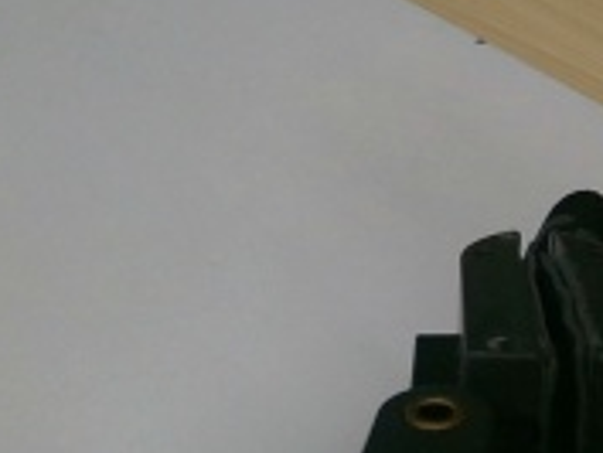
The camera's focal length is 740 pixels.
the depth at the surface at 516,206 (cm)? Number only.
22.8
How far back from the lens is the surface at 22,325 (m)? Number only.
0.248
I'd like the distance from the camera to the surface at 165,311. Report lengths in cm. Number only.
23.6
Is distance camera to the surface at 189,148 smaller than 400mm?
yes
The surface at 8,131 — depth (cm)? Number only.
30.9
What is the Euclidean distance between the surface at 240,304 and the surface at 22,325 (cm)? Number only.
6.9
